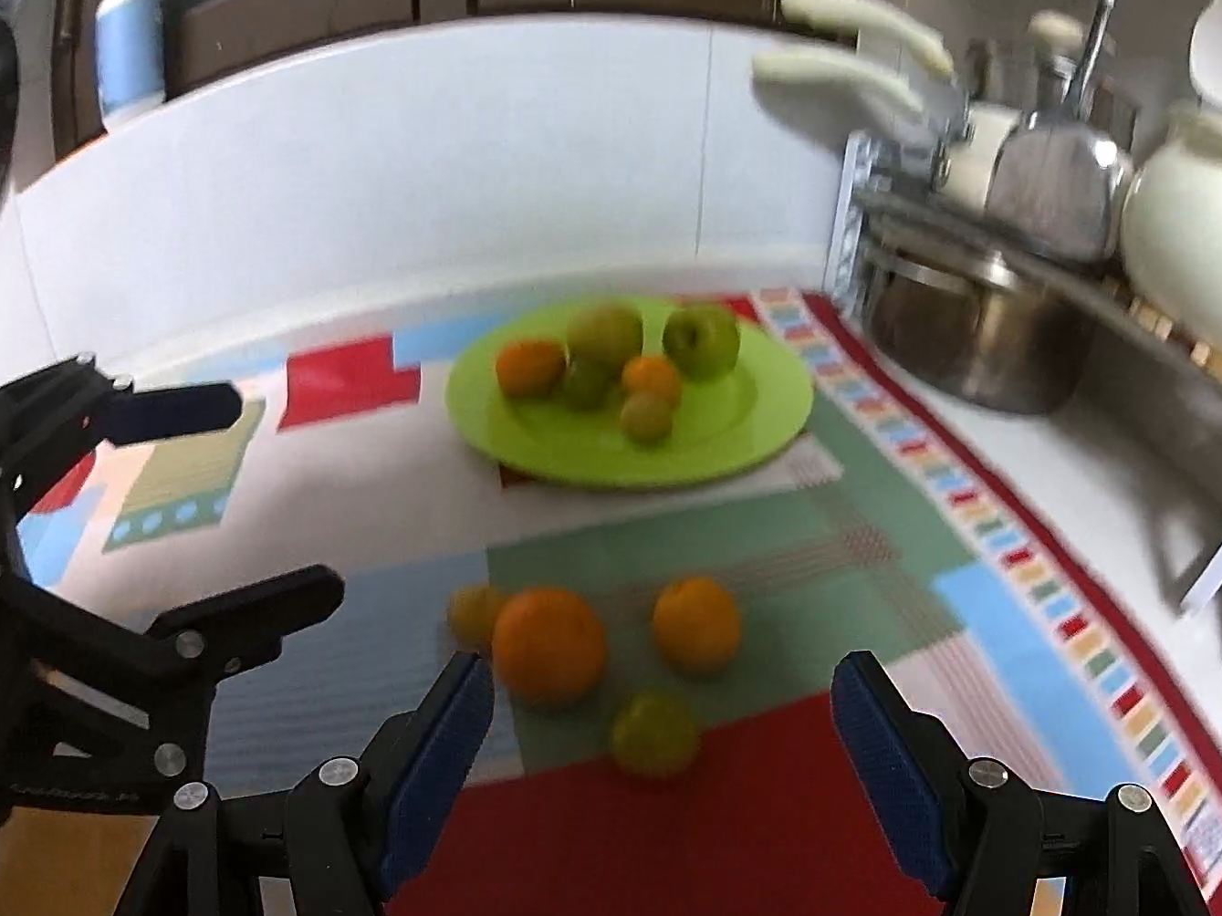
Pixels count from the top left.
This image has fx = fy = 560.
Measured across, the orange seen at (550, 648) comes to 4 cm.
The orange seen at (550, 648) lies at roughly 17 cm from the camera.
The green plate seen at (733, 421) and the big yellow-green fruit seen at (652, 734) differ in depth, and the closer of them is the big yellow-green fruit.
